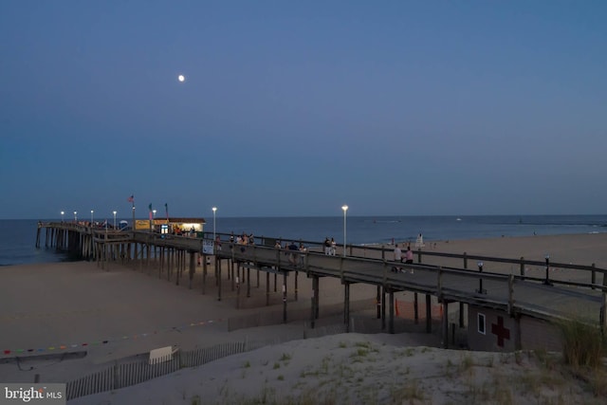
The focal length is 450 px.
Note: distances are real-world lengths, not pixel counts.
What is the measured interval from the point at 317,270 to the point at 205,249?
32.7 ft

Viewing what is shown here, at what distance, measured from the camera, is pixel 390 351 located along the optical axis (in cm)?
996

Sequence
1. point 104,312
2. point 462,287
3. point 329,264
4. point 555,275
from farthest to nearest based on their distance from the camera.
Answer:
point 555,275
point 104,312
point 329,264
point 462,287

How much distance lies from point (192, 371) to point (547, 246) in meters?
53.6

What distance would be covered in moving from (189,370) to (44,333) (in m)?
12.2

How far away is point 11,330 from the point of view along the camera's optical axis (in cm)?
1967

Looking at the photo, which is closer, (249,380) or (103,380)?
(249,380)

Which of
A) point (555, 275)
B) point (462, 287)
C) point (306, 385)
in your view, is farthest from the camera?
point (555, 275)

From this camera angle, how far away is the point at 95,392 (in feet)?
32.9

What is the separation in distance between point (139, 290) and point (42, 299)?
17.4 ft

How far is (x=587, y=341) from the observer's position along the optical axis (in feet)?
21.8

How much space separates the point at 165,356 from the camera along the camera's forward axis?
13.4 meters

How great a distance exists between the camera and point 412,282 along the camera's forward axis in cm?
1438

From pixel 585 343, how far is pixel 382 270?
9.30 metres

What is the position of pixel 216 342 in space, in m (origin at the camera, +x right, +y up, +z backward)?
(-3.13, -5.06, -16.27)

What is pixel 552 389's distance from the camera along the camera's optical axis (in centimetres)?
599

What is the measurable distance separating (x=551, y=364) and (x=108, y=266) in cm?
3869

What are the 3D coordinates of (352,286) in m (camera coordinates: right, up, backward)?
(3.12, -5.40, -28.86)

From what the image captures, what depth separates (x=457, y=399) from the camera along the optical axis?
19.8 feet

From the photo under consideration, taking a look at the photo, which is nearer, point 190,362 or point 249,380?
point 249,380

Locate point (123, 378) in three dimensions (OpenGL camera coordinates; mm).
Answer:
(-4131, -4054, -10375)

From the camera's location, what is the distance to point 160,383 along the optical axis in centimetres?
940
